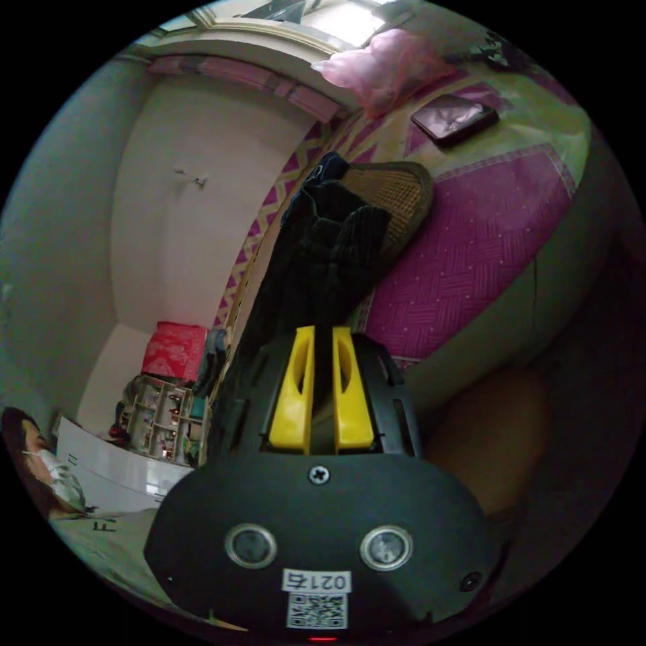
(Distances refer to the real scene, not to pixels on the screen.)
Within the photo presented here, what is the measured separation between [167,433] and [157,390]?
97.1 cm

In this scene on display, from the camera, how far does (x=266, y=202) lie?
2306mm

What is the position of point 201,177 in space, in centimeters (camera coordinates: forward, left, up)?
(183.5, 160.2, 205.5)

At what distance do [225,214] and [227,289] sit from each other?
141.9 centimetres

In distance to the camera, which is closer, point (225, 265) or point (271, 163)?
point (271, 163)

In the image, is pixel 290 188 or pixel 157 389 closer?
pixel 290 188

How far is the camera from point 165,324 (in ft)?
11.81

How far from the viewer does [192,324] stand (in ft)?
12.76

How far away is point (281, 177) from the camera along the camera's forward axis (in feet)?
6.81

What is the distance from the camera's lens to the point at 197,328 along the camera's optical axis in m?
3.94

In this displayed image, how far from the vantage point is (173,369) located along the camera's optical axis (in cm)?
330.1

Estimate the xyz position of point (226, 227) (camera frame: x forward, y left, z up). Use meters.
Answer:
(2.494, 1.400, 1.514)

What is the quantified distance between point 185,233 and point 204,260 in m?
0.58

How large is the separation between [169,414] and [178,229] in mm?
3779

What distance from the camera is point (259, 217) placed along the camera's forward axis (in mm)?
2465

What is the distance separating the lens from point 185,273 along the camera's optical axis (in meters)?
2.91

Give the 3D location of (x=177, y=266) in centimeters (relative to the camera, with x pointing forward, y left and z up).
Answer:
(275.5, 249.3, 107.9)

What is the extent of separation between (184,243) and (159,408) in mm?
3434

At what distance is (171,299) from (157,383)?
1.95 m

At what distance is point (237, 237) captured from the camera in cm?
264.3
